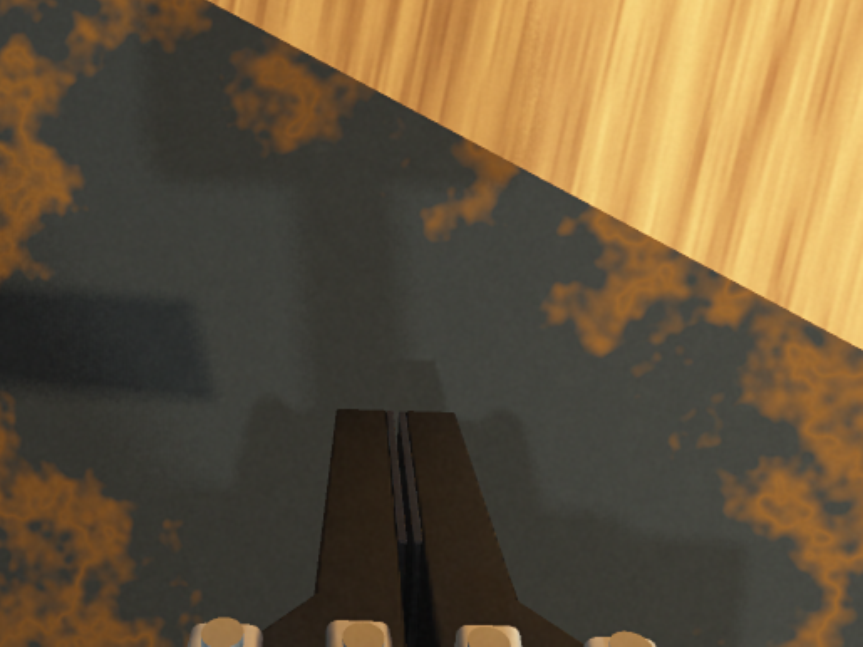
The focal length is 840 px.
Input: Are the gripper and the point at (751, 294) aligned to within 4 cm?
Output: no
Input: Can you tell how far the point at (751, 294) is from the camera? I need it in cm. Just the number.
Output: 17.7
